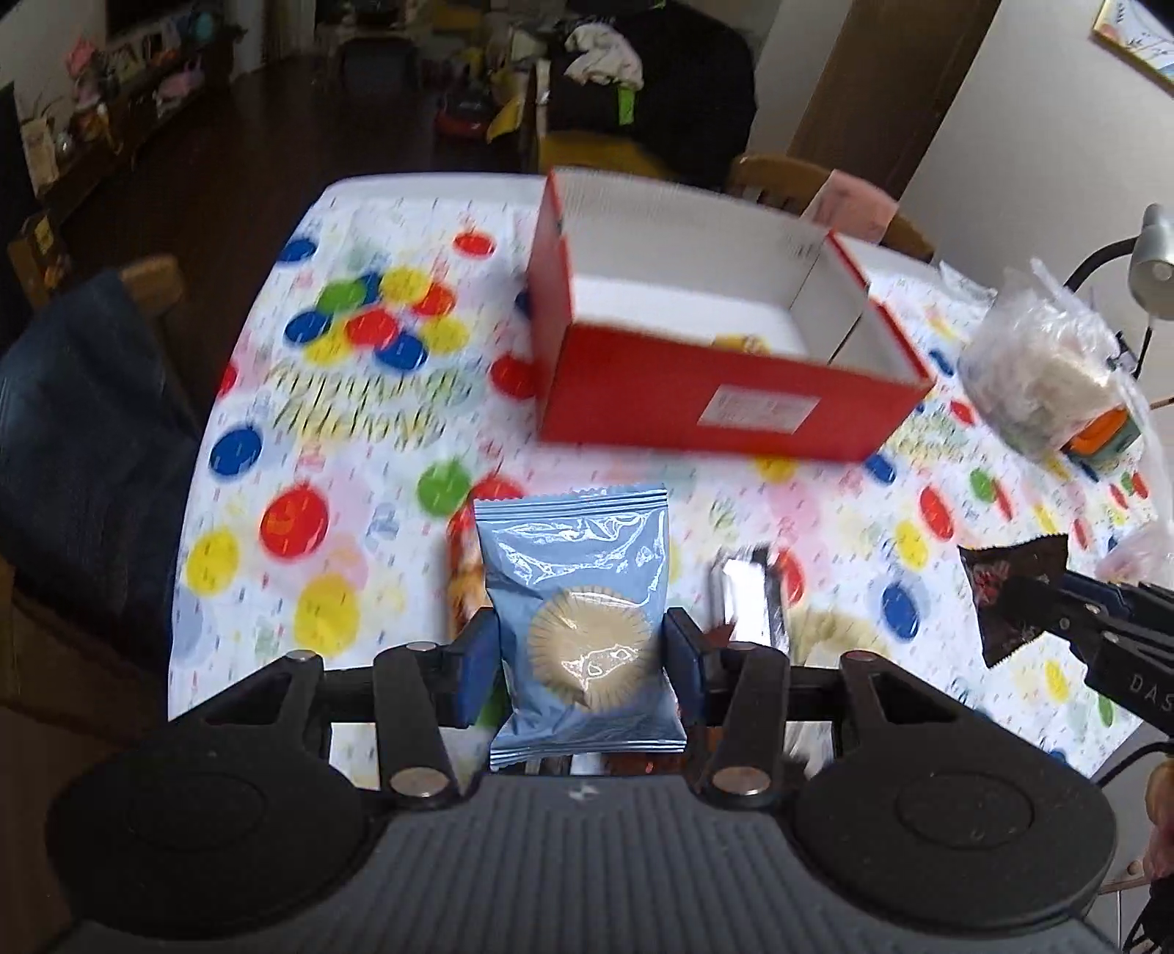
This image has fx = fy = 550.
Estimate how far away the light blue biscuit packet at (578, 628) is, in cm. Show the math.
Physical size ≈ 7.4 cm
Edges: (569, 495), (587, 751)
Apparent size = √((587 − 569)² + (751 − 495)²) = 257 px
Depth = focal length × physical size / apparent size = 550 × 7.4 / 257 = 15.8 cm
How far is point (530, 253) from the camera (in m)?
0.495
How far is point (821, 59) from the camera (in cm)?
157.7
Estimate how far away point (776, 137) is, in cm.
192.7
